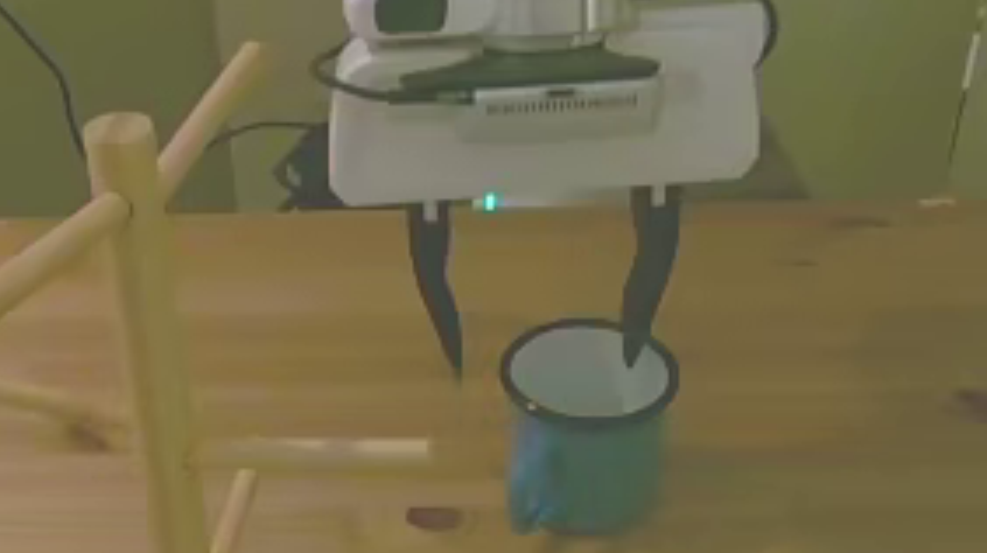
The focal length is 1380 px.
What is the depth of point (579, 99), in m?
0.621
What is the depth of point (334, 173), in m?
0.632
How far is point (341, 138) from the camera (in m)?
0.622
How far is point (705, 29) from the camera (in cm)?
61.0
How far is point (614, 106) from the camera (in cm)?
62.3
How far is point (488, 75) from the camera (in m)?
0.618
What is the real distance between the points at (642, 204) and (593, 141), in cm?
4.3
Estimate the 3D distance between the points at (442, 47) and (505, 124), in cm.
4.9
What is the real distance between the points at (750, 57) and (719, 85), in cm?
1.8
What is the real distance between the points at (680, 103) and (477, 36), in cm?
9.8
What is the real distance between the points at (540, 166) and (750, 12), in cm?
11.6
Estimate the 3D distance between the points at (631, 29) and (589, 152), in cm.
5.8
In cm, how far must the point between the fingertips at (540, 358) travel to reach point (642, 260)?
7.3
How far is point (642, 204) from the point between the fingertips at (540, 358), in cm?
9.5
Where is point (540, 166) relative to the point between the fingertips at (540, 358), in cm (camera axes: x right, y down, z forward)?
-0.7, -9.0, -5.8
